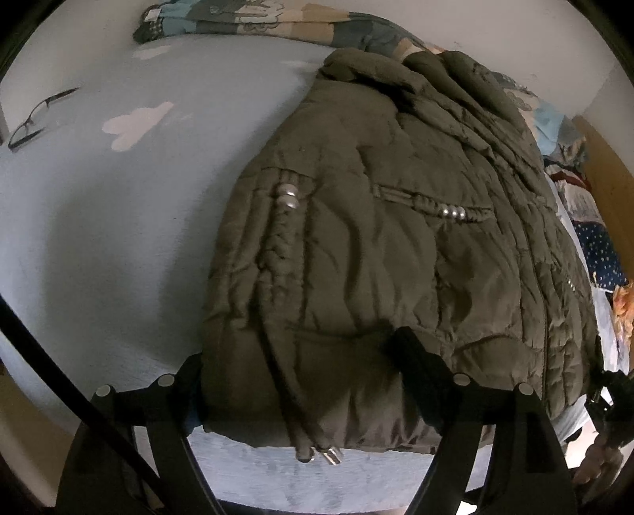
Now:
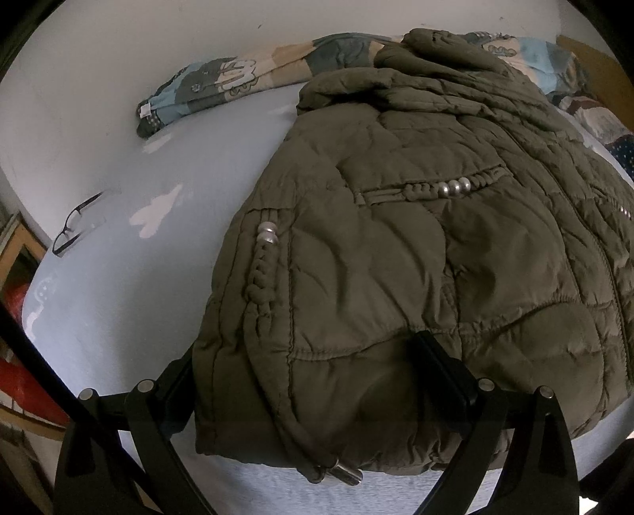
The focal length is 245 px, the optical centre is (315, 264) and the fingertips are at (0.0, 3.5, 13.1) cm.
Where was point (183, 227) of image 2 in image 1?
[167, 151]
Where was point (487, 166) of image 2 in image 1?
[481, 206]
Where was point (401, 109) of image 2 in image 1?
[422, 119]
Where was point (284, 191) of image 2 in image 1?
[306, 158]
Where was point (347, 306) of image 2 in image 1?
[355, 291]
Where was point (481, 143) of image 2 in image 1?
[478, 180]
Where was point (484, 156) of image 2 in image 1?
[480, 195]
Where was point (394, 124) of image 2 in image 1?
[413, 131]
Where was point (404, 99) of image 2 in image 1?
[427, 111]
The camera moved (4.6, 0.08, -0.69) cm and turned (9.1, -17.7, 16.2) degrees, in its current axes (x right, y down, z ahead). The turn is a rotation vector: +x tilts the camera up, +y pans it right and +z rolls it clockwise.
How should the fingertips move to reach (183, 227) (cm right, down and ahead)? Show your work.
Match in image 1: (167, 151)
Lens distortion: too large to triangulate
Depth: about 22.3 cm
Right of the camera: about -13.5 cm
Down from the camera: about -3.9 cm
From the fingertips = (right, down, depth) - fingertips = (-13.5, -3.9, 22.3) - (0.0, 3.5, 13.1) = (-13.5, -7.4, 9.2) cm
Between the fingers? no
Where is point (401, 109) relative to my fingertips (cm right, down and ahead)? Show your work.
Match in image 1: (422, 119)
Lens distortion: too large to triangulate
Depth: about 21.9 cm
Right of the camera: about 9.6 cm
Down from the camera: about -17.2 cm
From the fingertips = (right, down, depth) - fingertips = (9.6, -17.2, 21.9) - (0.0, 3.5, 13.1) = (9.6, -20.7, 8.8) cm
Between the fingers? no
